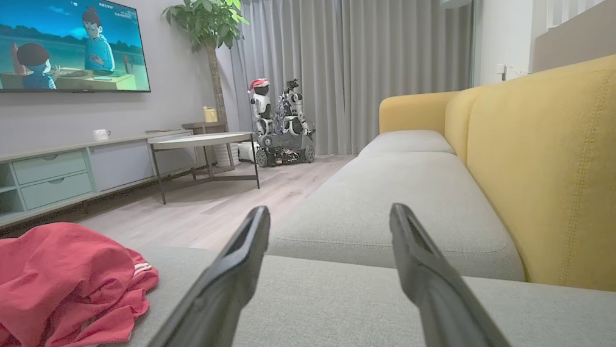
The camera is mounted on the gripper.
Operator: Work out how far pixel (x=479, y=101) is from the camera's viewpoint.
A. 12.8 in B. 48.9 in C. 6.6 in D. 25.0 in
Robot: B
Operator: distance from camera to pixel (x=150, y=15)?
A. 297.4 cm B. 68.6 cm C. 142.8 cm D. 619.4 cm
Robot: A
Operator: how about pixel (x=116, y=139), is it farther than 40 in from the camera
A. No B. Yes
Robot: B
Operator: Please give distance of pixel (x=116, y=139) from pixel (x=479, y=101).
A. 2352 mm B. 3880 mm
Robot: A
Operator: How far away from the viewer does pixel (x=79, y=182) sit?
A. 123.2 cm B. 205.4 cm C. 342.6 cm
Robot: B
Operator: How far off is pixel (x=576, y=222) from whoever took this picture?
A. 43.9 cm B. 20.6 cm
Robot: A
